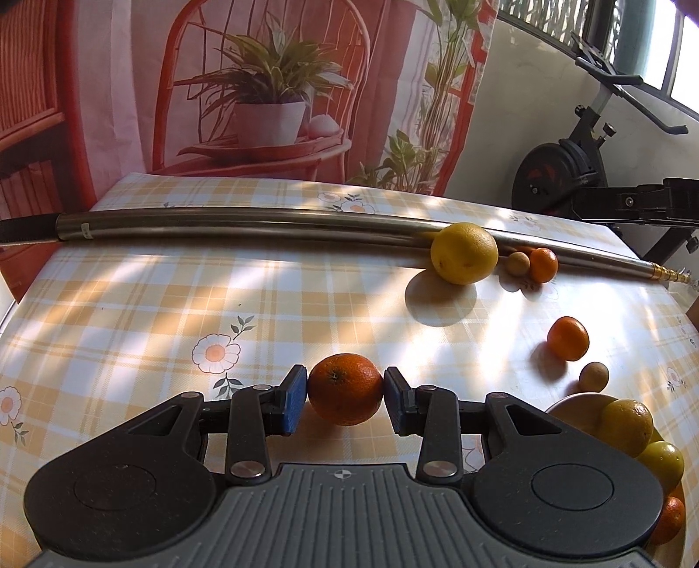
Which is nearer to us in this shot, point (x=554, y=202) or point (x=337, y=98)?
point (x=337, y=98)
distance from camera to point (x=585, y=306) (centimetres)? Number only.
29
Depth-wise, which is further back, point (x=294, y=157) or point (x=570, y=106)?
point (x=570, y=106)
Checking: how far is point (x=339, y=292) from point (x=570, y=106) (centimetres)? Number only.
162
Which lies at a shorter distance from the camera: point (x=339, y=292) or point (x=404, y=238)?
point (x=339, y=292)
